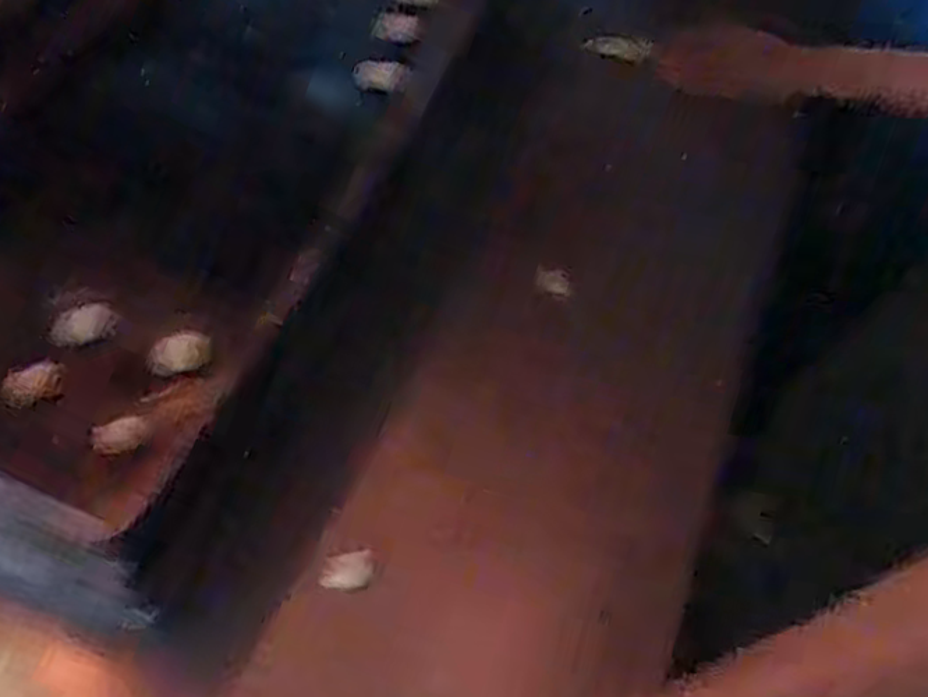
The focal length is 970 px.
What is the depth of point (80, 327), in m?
0.671
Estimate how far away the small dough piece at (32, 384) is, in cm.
64.4
